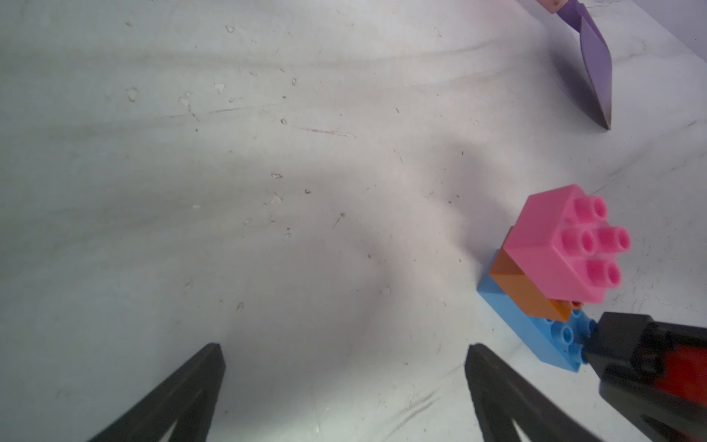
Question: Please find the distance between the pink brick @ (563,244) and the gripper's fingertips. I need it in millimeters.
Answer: approx. 89 mm

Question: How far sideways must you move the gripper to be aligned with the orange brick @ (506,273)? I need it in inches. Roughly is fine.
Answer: 3 in right

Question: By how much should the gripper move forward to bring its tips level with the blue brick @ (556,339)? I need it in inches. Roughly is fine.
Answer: approx. 1 in

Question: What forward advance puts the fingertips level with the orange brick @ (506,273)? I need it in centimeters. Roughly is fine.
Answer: approx. 3 cm

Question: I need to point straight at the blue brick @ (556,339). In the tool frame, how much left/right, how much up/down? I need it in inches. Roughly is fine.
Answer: 4 in right; 1 in down

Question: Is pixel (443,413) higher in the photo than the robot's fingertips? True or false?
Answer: false

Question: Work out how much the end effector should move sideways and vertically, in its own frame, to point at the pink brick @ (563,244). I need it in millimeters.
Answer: 78 mm right; 39 mm up

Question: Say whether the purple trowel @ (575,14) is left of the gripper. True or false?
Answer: false

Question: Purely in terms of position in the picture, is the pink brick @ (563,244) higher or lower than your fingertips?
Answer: higher

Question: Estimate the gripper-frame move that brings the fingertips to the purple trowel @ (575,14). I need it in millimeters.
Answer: 165 mm right; 130 mm up; 161 mm forward

